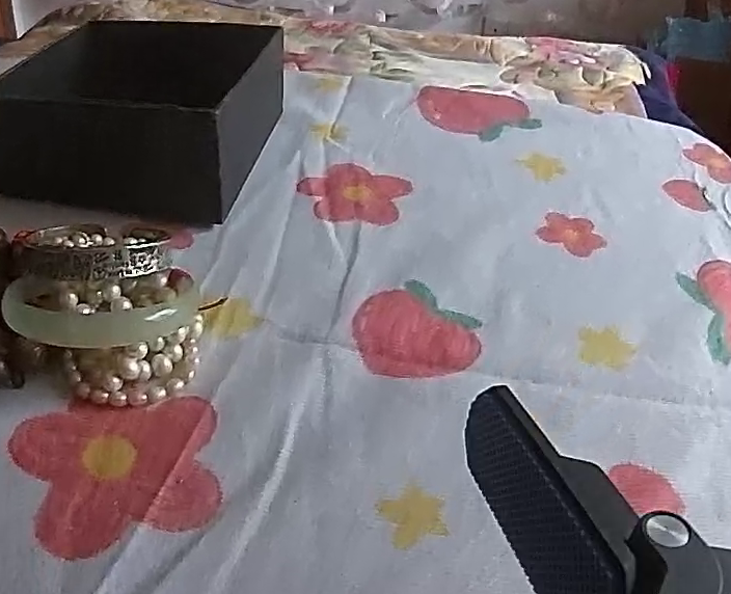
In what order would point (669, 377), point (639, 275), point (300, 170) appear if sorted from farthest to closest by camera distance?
point (300, 170) → point (639, 275) → point (669, 377)

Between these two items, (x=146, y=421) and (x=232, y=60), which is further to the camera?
(x=232, y=60)

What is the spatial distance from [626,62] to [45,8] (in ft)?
6.622

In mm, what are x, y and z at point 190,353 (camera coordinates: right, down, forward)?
(-59, 20, 212)

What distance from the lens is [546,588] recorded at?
0.278ft

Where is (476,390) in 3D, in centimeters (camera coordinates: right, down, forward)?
(3.9, 3.3, 22.1)

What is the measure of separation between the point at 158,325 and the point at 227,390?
1.29 inches

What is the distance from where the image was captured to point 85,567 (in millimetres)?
153

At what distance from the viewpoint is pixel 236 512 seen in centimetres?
17.5

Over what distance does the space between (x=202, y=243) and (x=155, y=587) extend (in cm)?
15.8

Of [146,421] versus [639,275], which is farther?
[639,275]

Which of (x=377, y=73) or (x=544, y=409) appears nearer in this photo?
(x=544, y=409)

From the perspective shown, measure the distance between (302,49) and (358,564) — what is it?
1.238 metres

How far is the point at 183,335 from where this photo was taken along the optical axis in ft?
0.684

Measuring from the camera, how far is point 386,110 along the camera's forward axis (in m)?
0.392

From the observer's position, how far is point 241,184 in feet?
0.989

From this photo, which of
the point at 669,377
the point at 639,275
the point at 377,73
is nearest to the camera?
the point at 669,377

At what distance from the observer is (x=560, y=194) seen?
12.99 inches

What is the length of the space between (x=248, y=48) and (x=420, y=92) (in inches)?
5.01

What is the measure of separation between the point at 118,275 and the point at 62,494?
0.082 m

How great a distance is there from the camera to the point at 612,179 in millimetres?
349

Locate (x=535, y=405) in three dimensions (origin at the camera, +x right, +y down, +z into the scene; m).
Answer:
(0.061, 0.038, 0.218)

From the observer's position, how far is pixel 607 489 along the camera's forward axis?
0.277 ft
